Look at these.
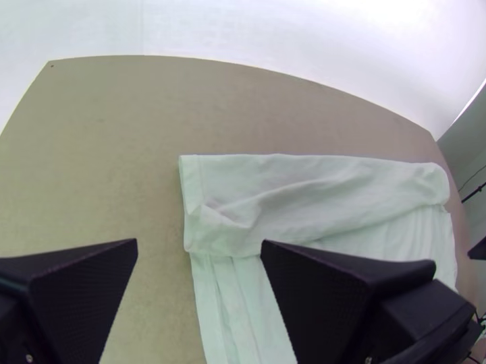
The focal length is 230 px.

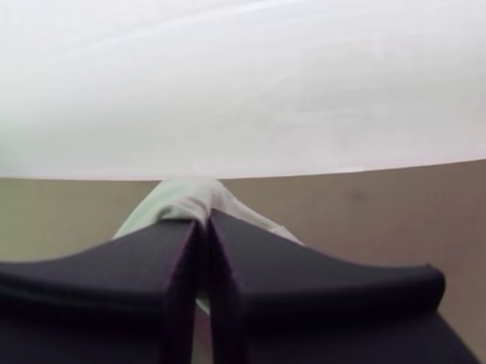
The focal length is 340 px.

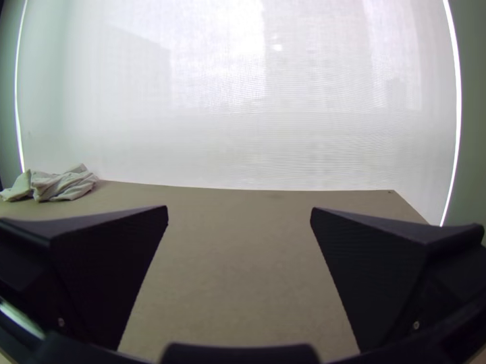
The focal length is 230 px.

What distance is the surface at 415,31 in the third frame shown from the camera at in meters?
0.409 meters
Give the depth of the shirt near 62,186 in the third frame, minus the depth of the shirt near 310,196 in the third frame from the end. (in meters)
0.197 meters
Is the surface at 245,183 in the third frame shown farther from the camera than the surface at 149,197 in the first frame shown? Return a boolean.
True
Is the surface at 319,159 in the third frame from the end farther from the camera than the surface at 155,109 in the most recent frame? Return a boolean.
False
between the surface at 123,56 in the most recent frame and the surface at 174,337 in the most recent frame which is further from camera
The surface at 123,56 in the most recent frame
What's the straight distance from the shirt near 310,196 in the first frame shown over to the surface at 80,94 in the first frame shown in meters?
0.383 meters
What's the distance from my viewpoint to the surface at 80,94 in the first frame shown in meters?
0.290 meters
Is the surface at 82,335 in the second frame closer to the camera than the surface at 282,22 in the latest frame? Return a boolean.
True
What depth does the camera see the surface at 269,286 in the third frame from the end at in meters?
0.234 meters
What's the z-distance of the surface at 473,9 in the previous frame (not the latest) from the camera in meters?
0.274 meters
